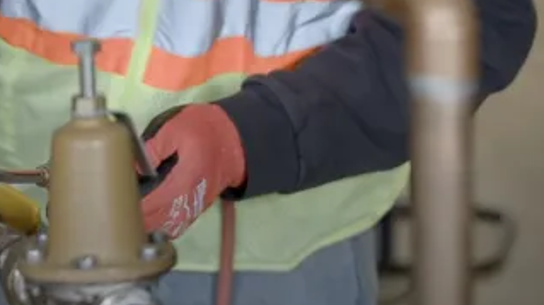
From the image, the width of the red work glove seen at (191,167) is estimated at 12 cm.
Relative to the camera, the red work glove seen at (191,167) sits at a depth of 167 cm.
